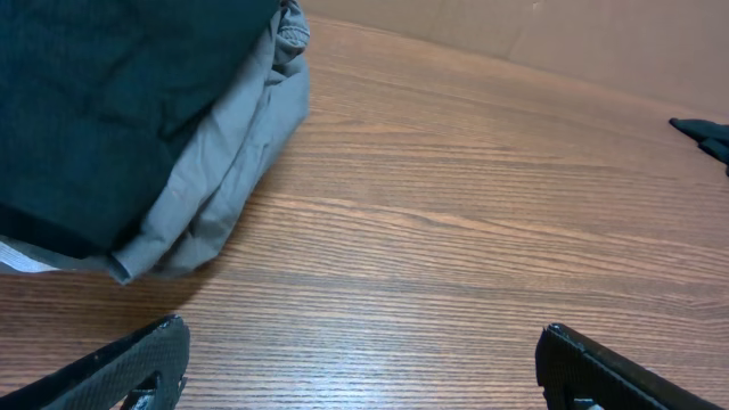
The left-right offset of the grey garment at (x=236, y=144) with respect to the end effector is 2.6 in left.
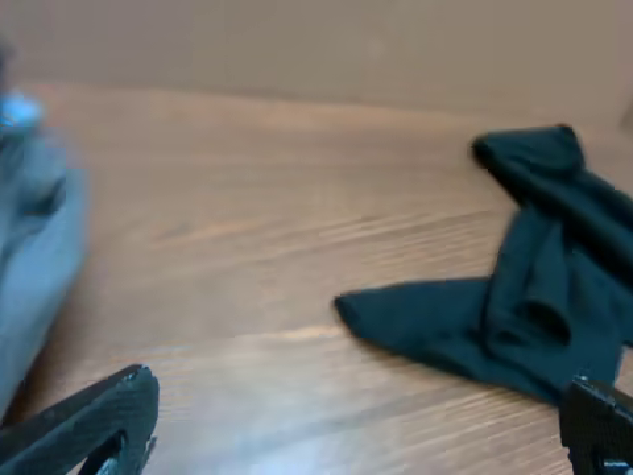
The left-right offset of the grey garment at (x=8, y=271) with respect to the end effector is 5.7 in left.
